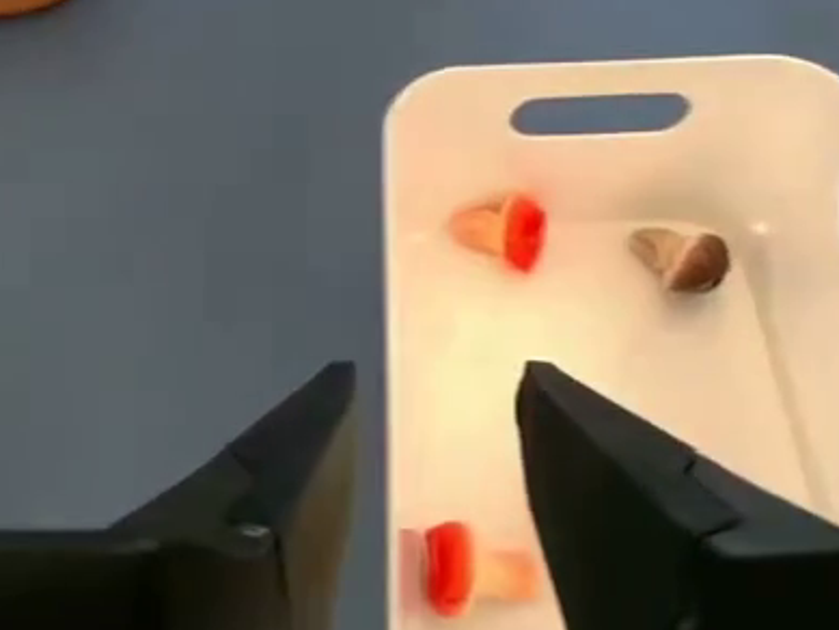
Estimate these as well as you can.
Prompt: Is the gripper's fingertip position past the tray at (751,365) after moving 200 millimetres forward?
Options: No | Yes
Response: Yes

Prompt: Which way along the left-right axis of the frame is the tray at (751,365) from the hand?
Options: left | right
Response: right

